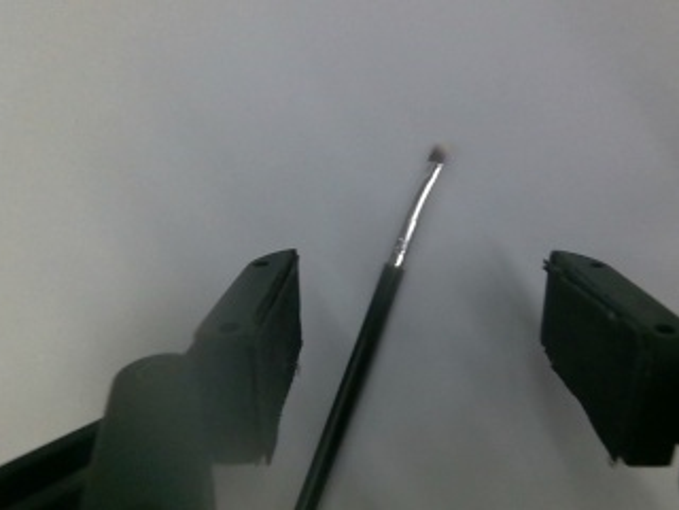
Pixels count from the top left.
The brush located at (x=378, y=319) lies at roughly 4.9 inches from the camera.
The surface at (x=240, y=406) lies at roughly 2.8 inches from the camera.
The surface at (x=580, y=115) lies at roughly 4.8 inches from the camera.
